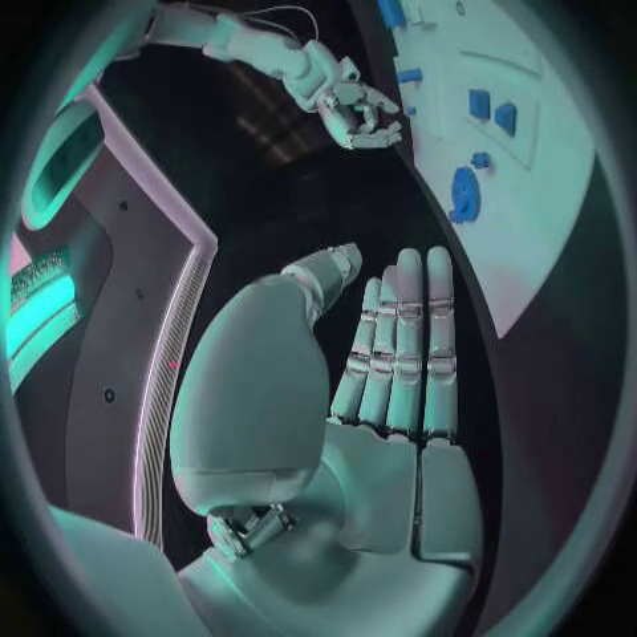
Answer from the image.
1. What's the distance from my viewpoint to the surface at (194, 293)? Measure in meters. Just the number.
1.51
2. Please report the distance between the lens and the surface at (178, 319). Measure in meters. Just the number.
1.35
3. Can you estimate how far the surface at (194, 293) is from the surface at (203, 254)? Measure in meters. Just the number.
0.41
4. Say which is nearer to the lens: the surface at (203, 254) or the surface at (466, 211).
surface at (466, 211)
